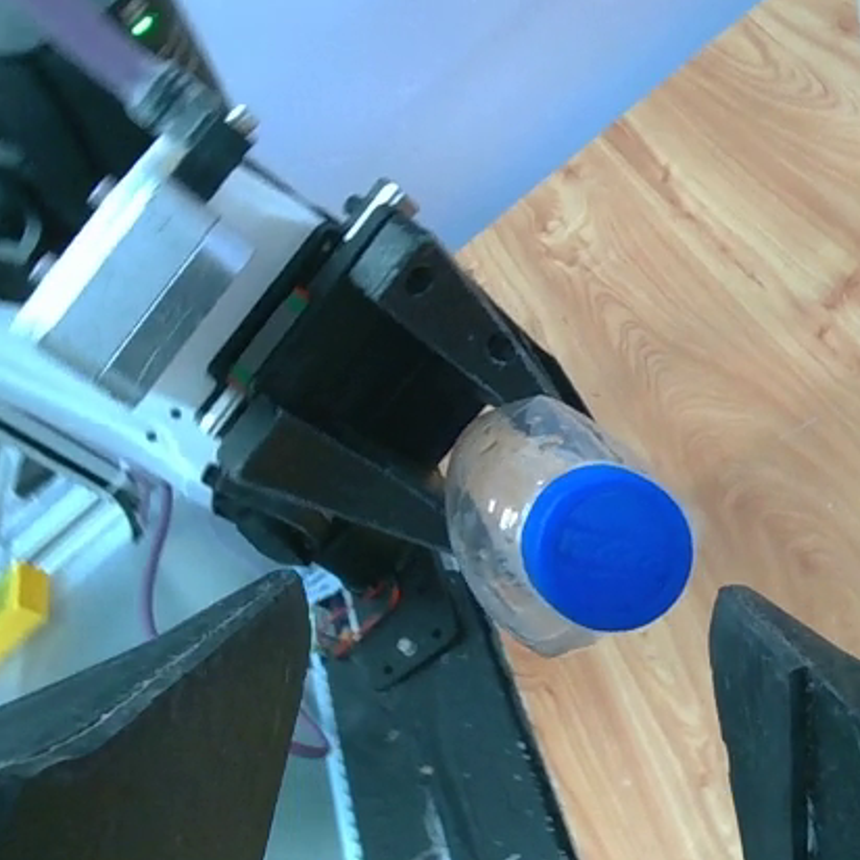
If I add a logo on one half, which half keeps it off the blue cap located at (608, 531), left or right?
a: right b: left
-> b
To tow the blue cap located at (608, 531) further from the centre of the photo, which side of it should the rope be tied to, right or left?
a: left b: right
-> b
